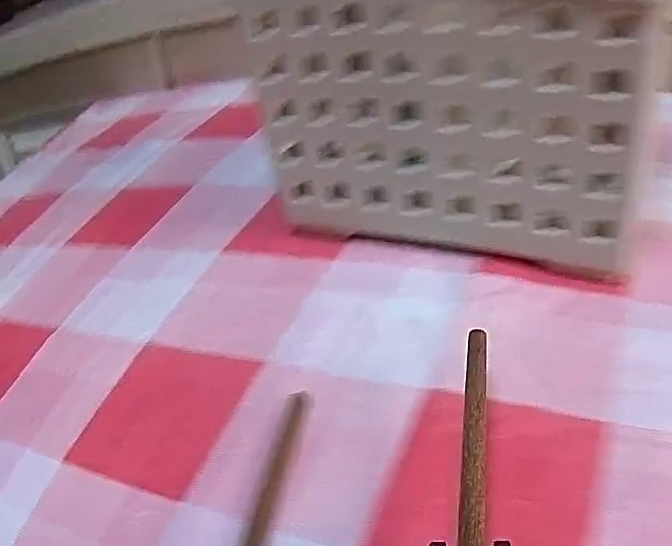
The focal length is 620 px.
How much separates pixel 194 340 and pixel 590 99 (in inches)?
6.19

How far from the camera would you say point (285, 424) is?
182 mm

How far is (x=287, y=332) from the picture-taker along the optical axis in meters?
0.217

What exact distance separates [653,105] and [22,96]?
652 mm

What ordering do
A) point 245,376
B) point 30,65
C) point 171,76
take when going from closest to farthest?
point 245,376
point 171,76
point 30,65

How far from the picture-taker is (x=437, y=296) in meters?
0.216

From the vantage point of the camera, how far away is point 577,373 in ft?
0.575

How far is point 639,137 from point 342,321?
116 mm

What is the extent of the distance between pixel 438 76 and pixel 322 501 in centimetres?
13.4

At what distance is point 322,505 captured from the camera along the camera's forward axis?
0.511ft

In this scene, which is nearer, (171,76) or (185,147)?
(185,147)

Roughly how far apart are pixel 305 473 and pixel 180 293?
0.371 ft

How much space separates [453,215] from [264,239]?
88mm

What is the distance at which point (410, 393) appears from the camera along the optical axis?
182 millimetres

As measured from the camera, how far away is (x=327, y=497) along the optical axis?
158 mm

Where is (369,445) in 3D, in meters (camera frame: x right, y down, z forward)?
(0.009, 0.048, 0.169)

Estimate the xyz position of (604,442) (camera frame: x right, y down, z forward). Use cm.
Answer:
(7.3, 4.5, 15.3)

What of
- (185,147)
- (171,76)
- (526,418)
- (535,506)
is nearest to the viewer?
(535,506)

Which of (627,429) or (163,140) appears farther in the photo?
(163,140)

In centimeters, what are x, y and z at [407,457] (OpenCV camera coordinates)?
(1.9, 5.0, 16.3)

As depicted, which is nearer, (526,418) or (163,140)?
(526,418)

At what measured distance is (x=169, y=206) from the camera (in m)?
0.322

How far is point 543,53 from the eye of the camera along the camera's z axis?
0.551 ft
